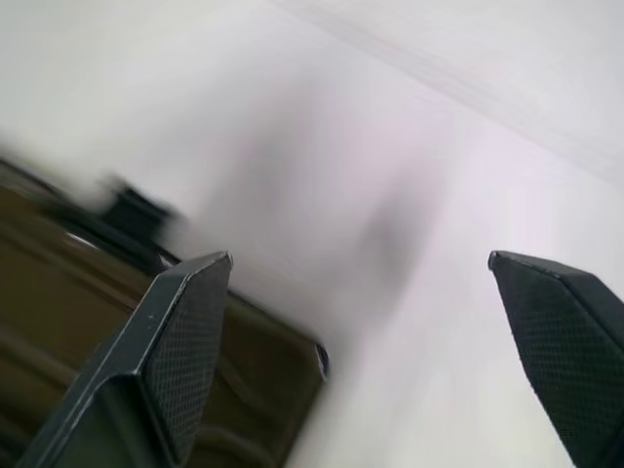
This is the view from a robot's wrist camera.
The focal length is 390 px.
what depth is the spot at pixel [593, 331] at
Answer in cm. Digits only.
6.3
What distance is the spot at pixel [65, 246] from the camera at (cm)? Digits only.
13.2
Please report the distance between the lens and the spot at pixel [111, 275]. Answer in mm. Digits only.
131
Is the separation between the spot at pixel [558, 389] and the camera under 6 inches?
yes
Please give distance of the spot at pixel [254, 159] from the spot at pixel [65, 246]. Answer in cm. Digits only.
7.8
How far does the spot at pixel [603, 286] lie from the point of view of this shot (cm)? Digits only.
7.0
